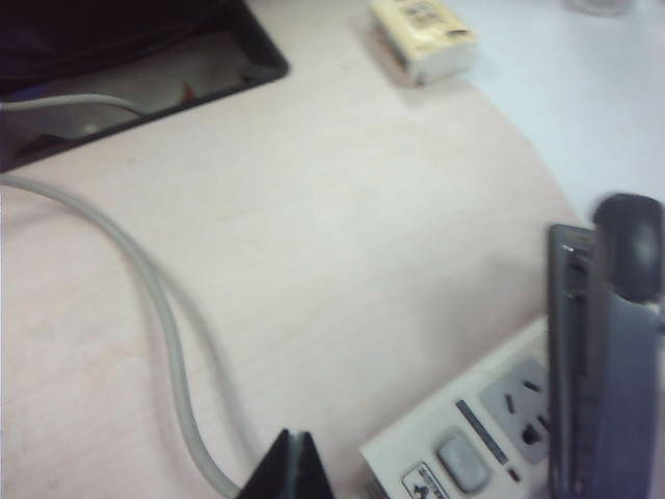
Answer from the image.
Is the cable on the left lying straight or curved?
The cable is curved.
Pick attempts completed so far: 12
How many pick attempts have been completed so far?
12 pick attempts have been completed so far.
is the camera less than 0.6 m away from pixel (68, 316)
Yes.
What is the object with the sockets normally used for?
It is used to supply electricity to plugged-in devices.
How much distance separates the camera from the button @ (463, 464) (meters)?
0.193 m.
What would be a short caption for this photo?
Stapler and power strip on a desk
